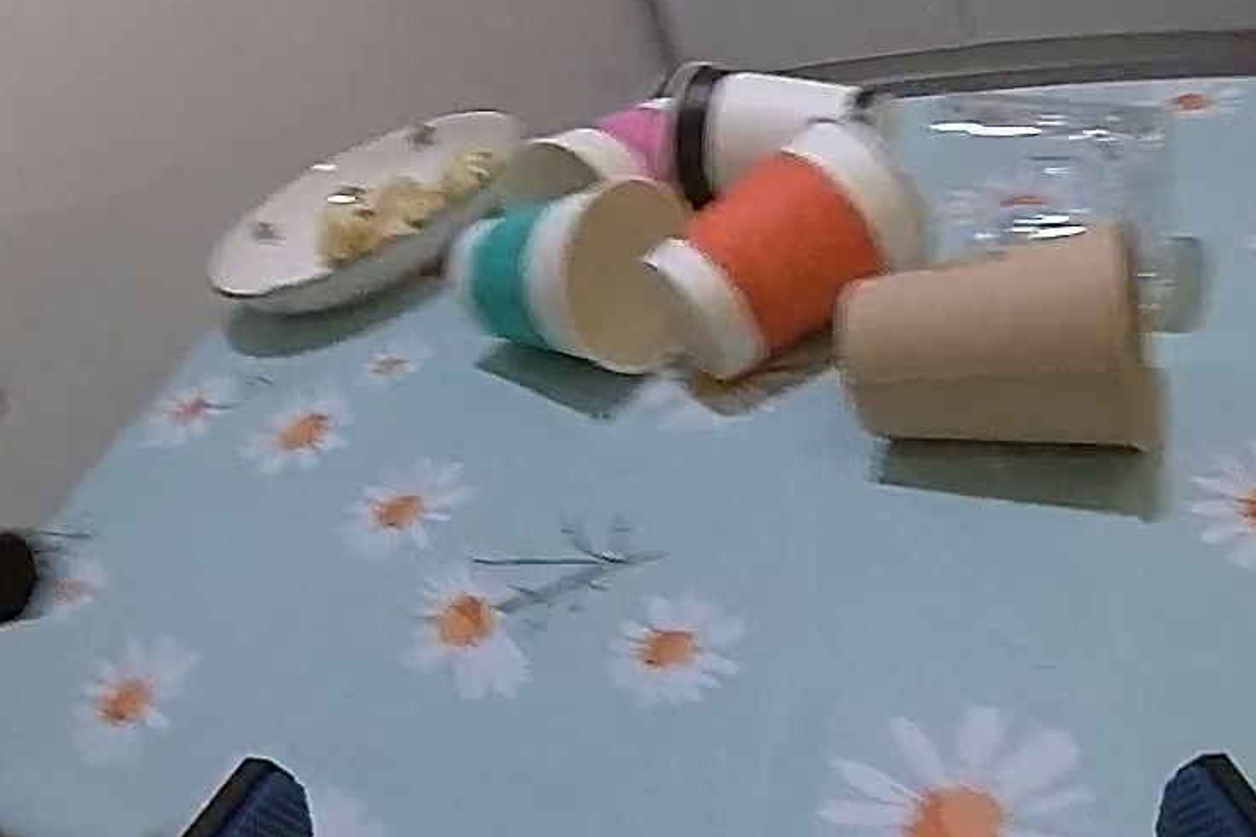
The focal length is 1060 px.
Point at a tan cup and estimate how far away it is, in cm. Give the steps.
Pixel: (1020, 345)
Edge pixels: (974, 259), (1012, 443)
Apparent span = sqrt((1012 - 974)^2 + (443 - 259)^2) = 188 px
True span ≈ 5.5 cm
Depth = focal length * true span / apparent span = 1060 * 5.5 / 188 = 31.0 cm
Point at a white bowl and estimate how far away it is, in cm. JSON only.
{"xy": [268, 252], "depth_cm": 60.4}
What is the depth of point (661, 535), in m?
0.34
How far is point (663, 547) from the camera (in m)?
0.33
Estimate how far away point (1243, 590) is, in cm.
25.7
